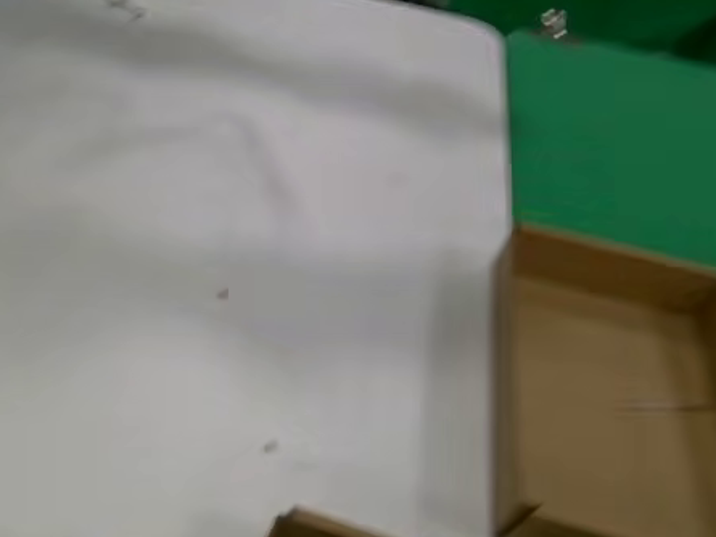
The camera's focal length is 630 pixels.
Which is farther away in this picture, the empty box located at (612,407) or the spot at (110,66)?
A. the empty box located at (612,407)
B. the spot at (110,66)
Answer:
B.
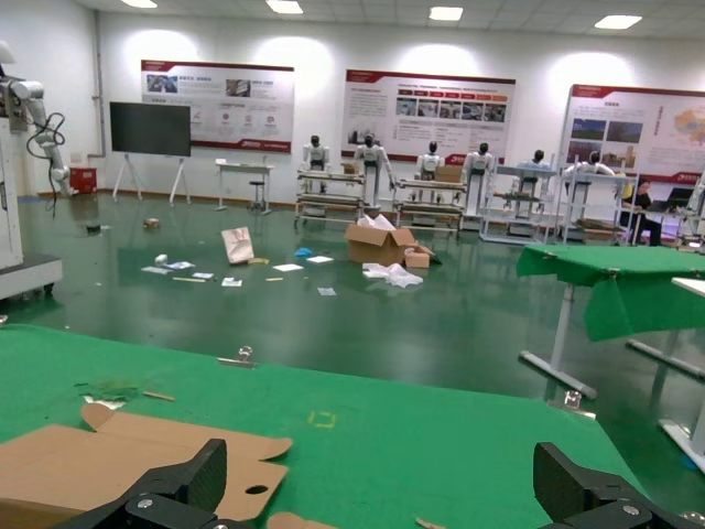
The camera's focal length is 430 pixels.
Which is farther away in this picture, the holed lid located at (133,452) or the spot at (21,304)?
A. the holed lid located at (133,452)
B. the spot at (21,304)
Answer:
B.
